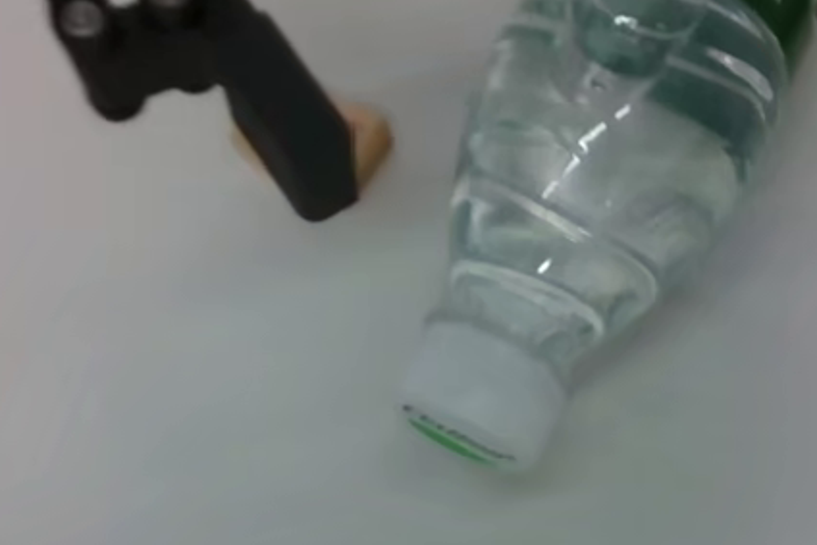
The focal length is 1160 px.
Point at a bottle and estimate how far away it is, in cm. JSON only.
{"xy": [623, 112], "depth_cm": 22.6}
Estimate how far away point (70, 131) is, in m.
0.302
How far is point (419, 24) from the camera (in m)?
0.300
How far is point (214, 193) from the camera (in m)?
0.290
